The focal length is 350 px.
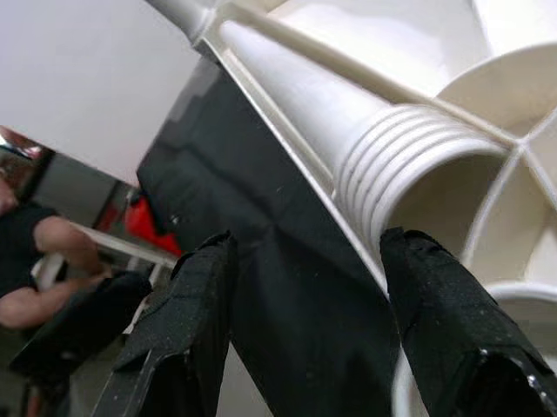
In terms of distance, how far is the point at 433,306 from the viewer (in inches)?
2.70

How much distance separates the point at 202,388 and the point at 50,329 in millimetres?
124

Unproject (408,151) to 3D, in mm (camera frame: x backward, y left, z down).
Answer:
(-97, -37, -15)

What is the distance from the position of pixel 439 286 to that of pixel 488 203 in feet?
0.10

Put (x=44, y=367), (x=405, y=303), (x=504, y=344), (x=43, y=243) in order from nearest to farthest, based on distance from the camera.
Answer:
(x=504, y=344) < (x=405, y=303) < (x=44, y=367) < (x=43, y=243)

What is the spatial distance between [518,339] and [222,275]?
2.29 inches

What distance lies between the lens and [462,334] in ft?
0.20

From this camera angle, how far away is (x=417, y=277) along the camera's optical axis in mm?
75

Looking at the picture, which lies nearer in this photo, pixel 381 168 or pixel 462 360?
pixel 462 360

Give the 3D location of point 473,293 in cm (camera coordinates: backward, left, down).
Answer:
(-6.7, -3.8, 1.7)

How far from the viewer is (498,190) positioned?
0.08 metres

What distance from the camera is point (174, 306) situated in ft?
0.22

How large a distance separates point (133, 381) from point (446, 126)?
96mm

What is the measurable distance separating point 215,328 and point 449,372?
0.150 ft

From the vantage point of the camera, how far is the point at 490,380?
5.9cm

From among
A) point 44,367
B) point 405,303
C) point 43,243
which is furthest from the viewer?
point 43,243

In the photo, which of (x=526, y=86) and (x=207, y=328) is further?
(x=526, y=86)

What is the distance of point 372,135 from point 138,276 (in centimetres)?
13.3

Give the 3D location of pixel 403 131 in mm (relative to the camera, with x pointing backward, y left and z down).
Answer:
(-105, -38, -22)

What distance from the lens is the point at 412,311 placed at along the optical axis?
77 mm

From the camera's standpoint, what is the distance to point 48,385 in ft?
0.53

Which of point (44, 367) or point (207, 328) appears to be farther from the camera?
point (44, 367)

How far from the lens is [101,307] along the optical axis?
0.16m
